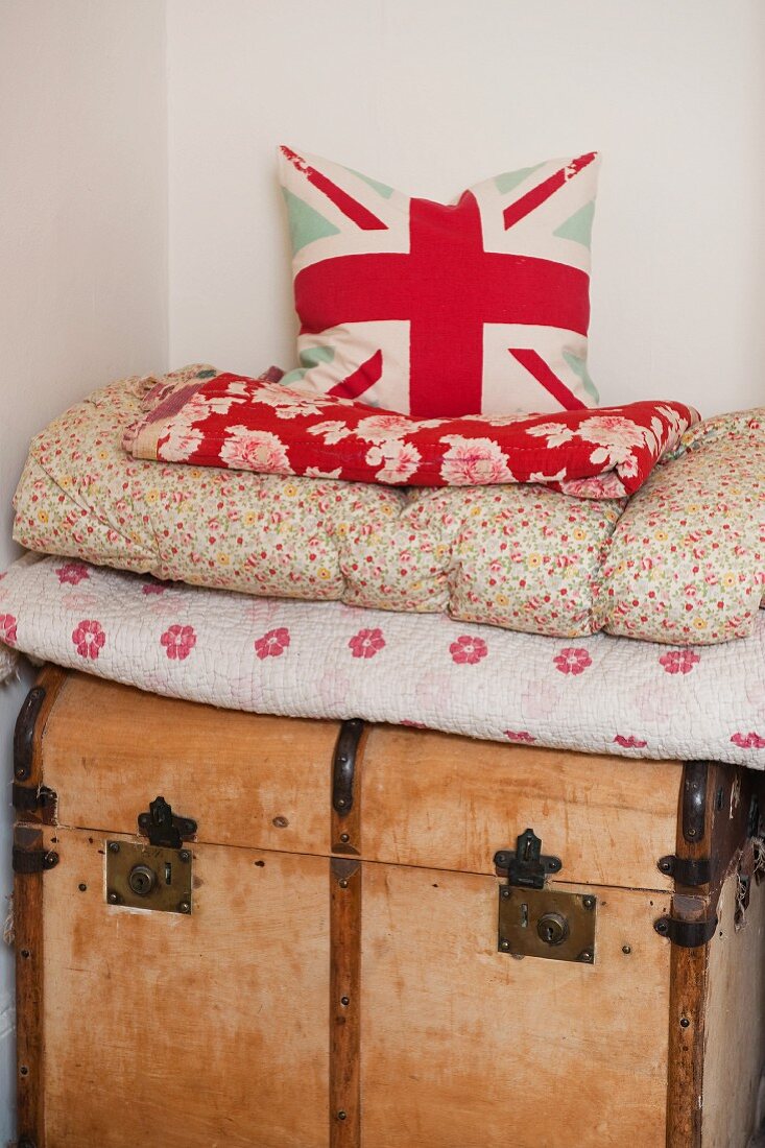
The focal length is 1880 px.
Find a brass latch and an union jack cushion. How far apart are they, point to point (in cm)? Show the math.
Brass latch: at (541, 908), depth ≈ 224.0 cm
Union jack cushion: at (444, 289), depth ≈ 257.2 cm
Difference in the image plane ≈ 79.5 cm
Depth difference = 257.2 − 224.0 = 33.2 cm
Straight-line distance = √(difference in the image plane² + depth difference²) = √(79.5² + 33.2²) = 86.2 cm
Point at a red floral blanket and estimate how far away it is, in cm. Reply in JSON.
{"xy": [404, 443], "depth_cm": 220.6}
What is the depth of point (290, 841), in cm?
231.6
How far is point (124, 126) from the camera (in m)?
2.755
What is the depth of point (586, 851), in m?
2.224
